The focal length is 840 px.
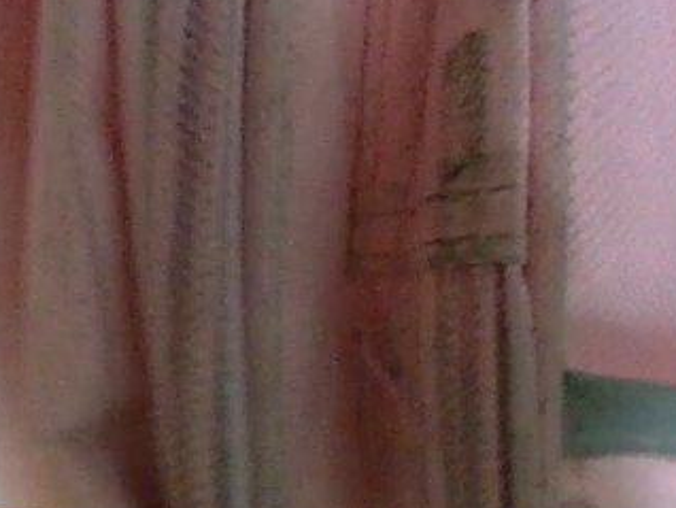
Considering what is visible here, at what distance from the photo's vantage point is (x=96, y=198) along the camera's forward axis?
0.090 m

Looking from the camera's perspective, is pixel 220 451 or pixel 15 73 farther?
pixel 15 73

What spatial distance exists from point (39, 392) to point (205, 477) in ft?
0.069

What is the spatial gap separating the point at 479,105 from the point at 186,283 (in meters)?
0.038

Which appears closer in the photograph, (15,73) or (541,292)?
(541,292)

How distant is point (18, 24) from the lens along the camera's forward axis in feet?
0.369

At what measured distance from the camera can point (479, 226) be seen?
0.092 metres

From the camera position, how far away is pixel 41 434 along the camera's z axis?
3.58 inches

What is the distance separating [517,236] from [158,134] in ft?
0.129

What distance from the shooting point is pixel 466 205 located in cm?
9.4

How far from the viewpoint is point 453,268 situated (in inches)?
3.67

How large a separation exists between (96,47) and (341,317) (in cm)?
4.1

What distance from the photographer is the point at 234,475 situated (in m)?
0.088

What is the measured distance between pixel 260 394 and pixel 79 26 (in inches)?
1.72

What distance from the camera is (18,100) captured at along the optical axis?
11.3 cm

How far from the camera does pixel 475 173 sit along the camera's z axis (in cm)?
9.4

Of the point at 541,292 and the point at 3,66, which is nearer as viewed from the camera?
the point at 541,292

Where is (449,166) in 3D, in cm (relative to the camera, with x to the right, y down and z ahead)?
(1.3, -1.0, 9.6)

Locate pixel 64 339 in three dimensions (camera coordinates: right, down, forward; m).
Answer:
(-0.030, 0.009, 0.090)

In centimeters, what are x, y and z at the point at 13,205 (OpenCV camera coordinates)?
(-4.5, -0.7, 11.3)

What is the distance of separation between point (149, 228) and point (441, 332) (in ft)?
0.110
